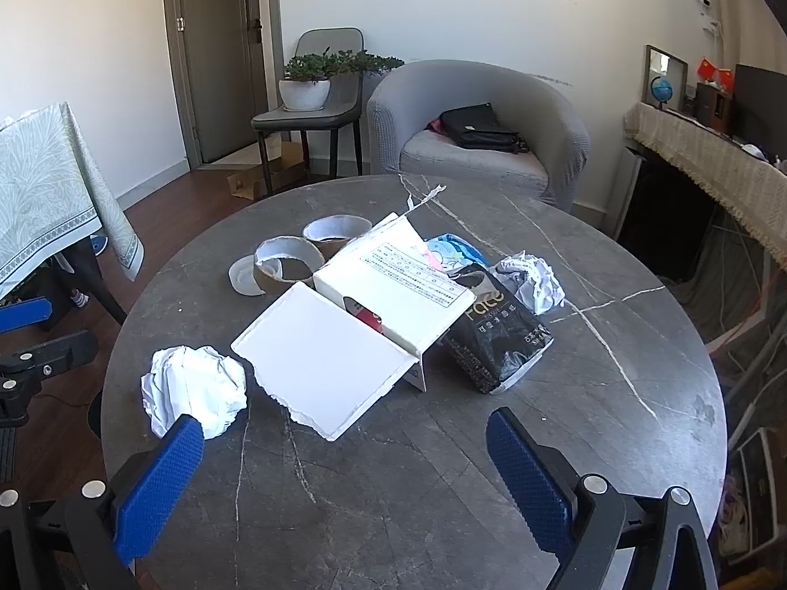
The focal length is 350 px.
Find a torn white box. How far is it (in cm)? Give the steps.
Position in the image: (340, 355)
Endpoints: (277, 400), (357, 319)
Span in pixels = sqrt((357 - 277)^2 + (400 - 319)^2) = 114 px
Physical span: about 5.2 cm
Distance = focal length * physical span / span in pixels = 350 * 5.2 / 114 = 16.0 cm
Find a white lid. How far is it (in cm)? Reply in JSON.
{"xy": [240, 275], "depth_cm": 26.1}
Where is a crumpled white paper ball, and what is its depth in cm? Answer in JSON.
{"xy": [194, 387], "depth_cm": 14.5}
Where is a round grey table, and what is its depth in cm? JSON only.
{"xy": [402, 526], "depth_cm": 12.9}
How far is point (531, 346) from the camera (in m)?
0.173
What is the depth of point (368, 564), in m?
0.116
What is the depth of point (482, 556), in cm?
11.4
